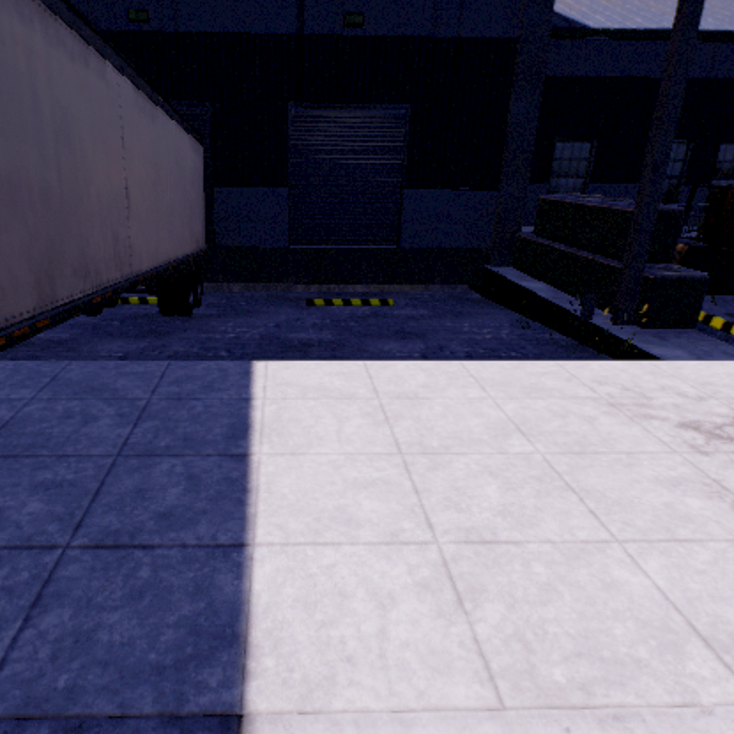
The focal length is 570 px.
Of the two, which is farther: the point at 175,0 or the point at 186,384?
the point at 175,0

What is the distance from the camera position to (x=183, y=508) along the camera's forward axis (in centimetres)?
405

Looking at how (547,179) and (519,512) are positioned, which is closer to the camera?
(519,512)

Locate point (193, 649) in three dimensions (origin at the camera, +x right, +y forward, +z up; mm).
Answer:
(-925, 2887, -1497)

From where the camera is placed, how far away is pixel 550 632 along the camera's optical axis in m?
3.27

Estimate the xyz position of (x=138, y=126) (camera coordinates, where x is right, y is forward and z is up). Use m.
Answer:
(-3.20, 7.58, 3.35)

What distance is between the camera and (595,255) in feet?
39.3

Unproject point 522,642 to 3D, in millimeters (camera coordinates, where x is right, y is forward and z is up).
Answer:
(821, 3172, -1495)

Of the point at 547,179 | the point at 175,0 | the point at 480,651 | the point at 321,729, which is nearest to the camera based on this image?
the point at 321,729

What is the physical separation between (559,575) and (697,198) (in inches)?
909

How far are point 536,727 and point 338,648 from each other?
99 centimetres

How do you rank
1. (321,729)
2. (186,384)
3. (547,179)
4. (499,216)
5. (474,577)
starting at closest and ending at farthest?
(321,729) < (474,577) < (186,384) < (499,216) < (547,179)

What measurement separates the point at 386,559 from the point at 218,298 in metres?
12.2

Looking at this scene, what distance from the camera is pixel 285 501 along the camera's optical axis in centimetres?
425

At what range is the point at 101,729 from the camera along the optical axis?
7.88 feet

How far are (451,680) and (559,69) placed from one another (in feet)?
71.7

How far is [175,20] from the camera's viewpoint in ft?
42.4

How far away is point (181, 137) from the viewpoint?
10.9 metres

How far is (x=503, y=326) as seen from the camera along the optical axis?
40.7 feet

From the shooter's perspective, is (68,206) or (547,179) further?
(547,179)

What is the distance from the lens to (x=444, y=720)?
8.69 ft

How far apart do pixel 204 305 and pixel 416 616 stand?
11674 mm

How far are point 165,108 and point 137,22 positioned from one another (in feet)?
17.7
